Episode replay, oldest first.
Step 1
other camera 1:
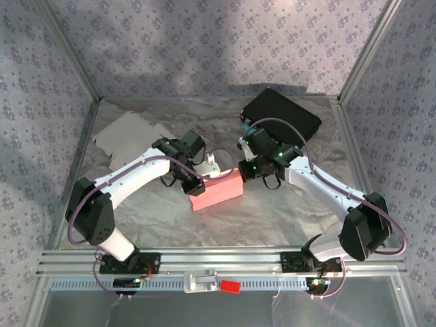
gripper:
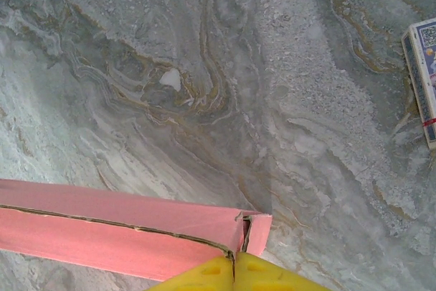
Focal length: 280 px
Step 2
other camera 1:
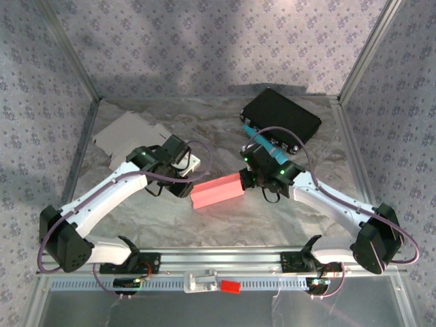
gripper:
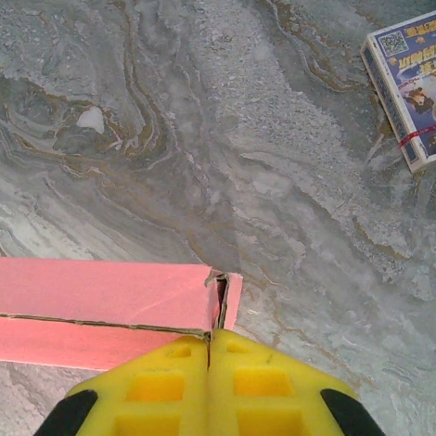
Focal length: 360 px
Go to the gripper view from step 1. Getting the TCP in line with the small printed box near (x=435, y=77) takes 5.5 inches to the right and 1.7 inches up.
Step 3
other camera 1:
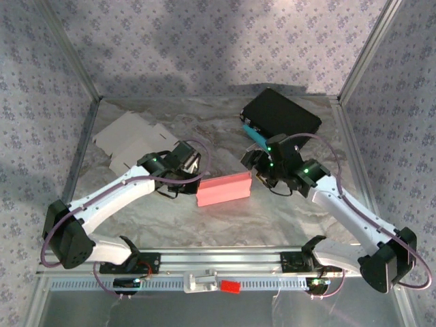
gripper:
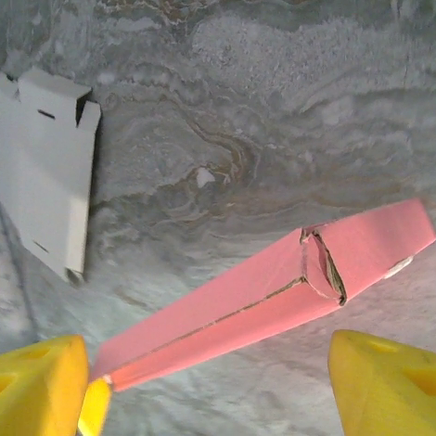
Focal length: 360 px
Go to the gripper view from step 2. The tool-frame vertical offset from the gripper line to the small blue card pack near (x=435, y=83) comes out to 2.0 inches up.
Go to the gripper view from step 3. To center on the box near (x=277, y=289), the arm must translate right.
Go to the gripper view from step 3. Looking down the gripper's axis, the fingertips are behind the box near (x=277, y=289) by 1.4 inches.
